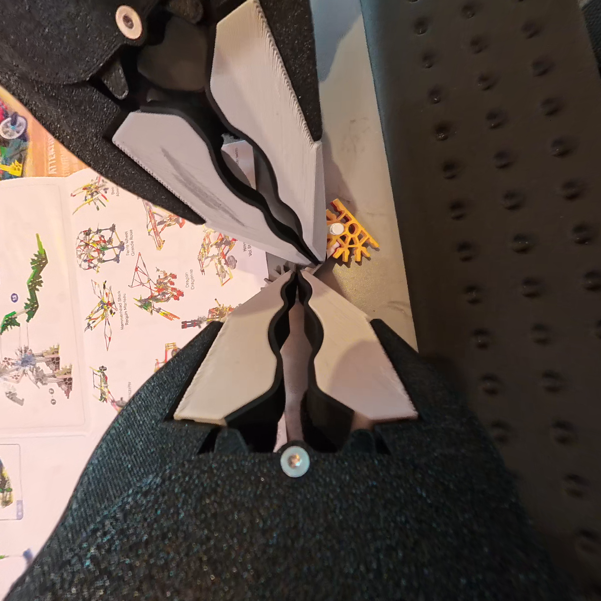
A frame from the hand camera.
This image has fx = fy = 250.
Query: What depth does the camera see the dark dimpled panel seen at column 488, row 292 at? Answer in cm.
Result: approx. 12.3 centimetres
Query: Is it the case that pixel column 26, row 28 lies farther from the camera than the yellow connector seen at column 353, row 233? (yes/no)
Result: no
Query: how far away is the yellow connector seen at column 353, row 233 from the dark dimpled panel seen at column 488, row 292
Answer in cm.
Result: approx. 7.6 centimetres
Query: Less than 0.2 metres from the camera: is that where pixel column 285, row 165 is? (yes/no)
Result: yes
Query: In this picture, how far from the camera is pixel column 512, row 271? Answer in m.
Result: approx. 0.121 metres
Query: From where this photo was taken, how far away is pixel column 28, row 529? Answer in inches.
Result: approx. 7.2 inches
